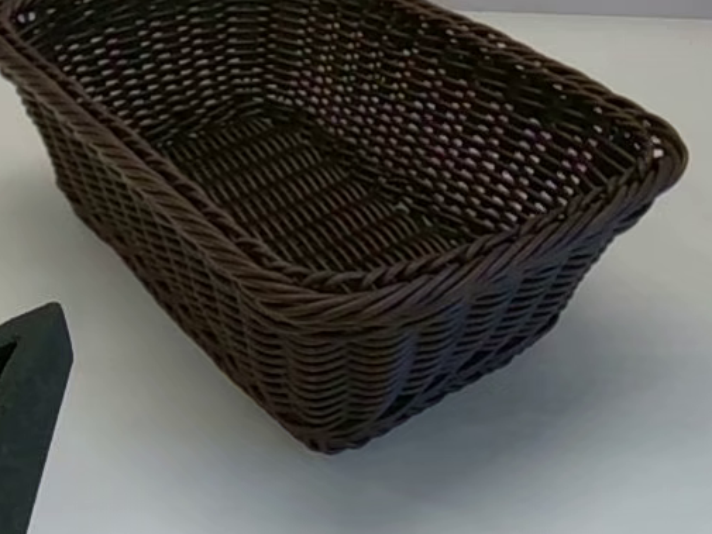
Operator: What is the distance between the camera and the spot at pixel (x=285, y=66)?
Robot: 21.2 inches.
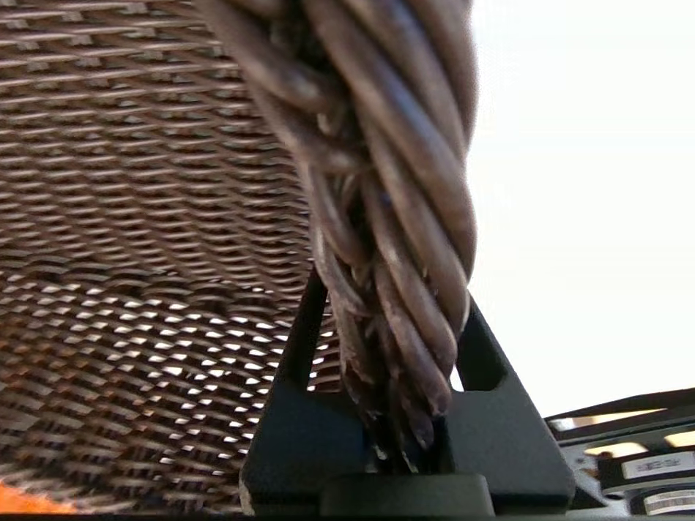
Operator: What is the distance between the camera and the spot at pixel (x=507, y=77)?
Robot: 6.9 inches.
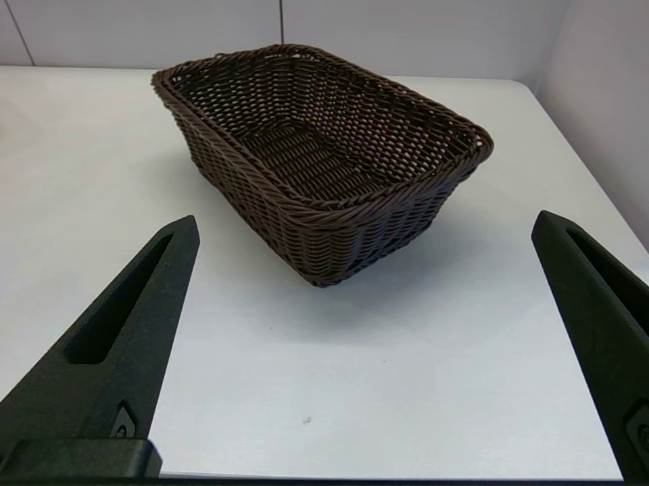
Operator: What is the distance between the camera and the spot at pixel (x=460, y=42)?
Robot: 25.6 inches.
